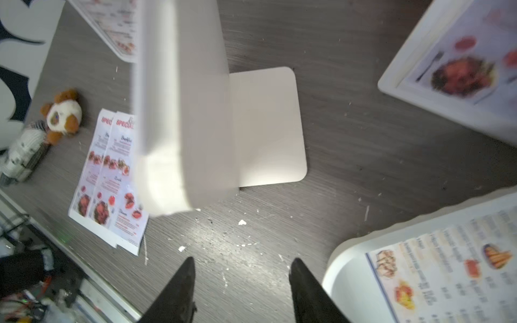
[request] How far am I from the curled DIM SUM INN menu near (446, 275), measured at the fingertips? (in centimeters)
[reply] ~22 cm.
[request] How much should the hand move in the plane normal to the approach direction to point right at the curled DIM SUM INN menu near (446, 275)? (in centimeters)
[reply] 19 cm to the right, then 8 cm down.
